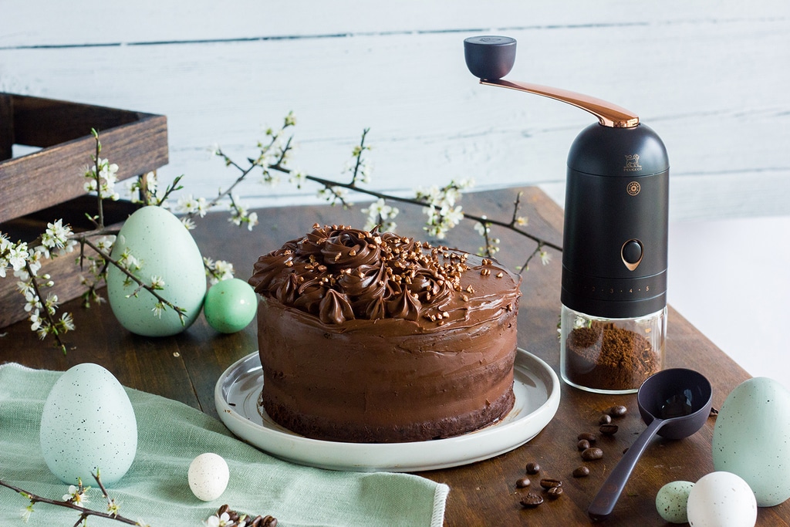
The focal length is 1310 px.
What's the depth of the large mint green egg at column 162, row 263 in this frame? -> Depth: 908mm.
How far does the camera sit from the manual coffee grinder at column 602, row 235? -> It's about 807mm away.
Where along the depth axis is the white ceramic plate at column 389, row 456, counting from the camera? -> The depth is 743mm.
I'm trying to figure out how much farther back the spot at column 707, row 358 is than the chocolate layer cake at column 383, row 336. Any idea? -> Around 141mm, I think.
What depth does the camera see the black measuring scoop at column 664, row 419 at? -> Around 775mm.
